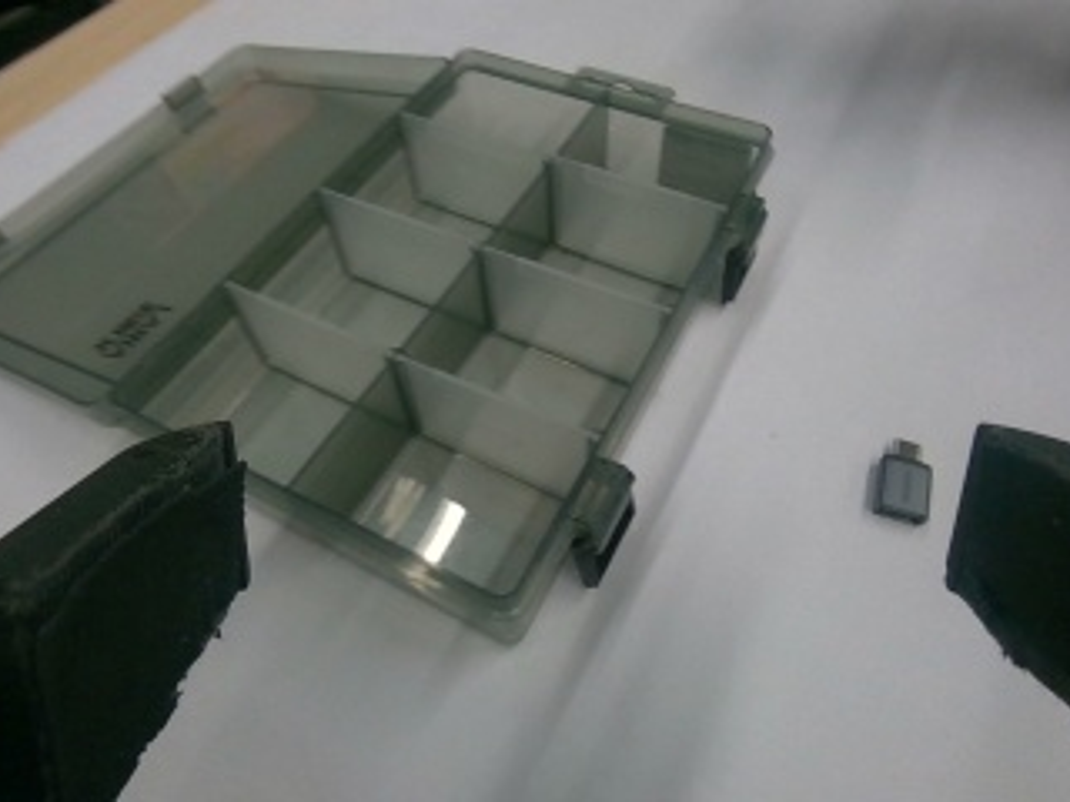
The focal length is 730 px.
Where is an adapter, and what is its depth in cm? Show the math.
Location: (904, 486)
Edges: (871, 481), (931, 481)
Size in pixels = 931 - 871 = 60 px
True size ≈ 1.7 cm
Depth = focal length × true size / size in pixels = 730 × 1.7 / 60 = 20.7 cm
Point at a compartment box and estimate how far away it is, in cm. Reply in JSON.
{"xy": [376, 315], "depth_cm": 26.7}
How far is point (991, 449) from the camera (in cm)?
8.1
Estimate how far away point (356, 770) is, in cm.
18.4
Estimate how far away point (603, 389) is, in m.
0.24
